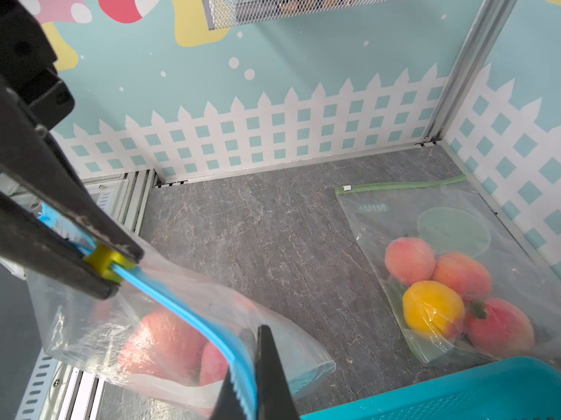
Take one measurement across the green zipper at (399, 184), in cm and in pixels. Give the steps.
True span ≈ 26.8 cm
Endpoints: (335, 191), (466, 178)
Apparent span = √((466 − 335)² + (191 − 178)²) = 132 px
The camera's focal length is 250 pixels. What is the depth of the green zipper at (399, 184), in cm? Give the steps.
Distance = focal length × true span ÷ apparent span = 250 × 26.8 ÷ 132 = 50.8 cm
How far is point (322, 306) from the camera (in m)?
0.42
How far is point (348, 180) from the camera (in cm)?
56.5
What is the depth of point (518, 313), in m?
0.32
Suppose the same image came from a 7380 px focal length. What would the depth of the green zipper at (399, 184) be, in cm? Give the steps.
Distance = focal length × true span ÷ apparent span = 7380 × 26.8 ÷ 132 = 1498.4 cm
